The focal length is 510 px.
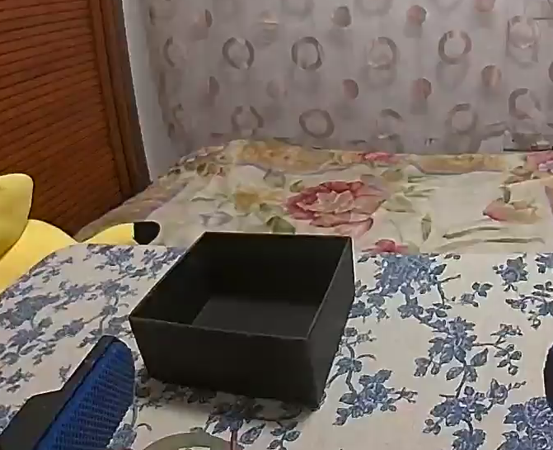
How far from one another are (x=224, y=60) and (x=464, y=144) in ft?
3.826

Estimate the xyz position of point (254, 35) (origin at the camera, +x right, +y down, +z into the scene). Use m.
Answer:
(-0.114, -0.849, 2.193)

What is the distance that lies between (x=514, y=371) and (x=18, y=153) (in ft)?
3.745

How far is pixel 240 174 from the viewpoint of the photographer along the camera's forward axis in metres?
1.486

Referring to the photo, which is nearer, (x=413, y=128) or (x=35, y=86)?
(x=35, y=86)

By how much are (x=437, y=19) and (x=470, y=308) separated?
74.79 inches

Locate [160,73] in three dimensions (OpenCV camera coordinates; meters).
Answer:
(-0.587, -0.734, 2.397)

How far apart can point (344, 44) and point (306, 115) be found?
0.368 m

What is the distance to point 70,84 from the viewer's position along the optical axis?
1.270 meters

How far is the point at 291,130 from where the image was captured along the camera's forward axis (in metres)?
2.336

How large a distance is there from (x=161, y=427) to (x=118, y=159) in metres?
1.310

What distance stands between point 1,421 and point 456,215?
41.64 inches

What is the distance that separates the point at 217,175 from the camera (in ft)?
4.863

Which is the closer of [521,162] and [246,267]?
[246,267]

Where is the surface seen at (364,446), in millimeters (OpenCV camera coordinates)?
(49, 131, 277)

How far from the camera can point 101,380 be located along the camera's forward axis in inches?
4.06

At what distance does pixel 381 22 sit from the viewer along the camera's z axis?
2.017m

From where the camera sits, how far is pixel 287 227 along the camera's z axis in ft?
3.891

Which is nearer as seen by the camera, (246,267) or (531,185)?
(246,267)

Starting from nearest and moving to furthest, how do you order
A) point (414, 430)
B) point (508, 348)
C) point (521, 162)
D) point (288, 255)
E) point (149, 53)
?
1. point (414, 430)
2. point (508, 348)
3. point (288, 255)
4. point (521, 162)
5. point (149, 53)

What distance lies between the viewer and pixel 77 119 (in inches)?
51.68

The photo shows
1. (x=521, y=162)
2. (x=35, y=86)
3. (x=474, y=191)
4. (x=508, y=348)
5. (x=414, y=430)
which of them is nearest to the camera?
(x=414, y=430)

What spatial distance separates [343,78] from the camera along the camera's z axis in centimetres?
216.8
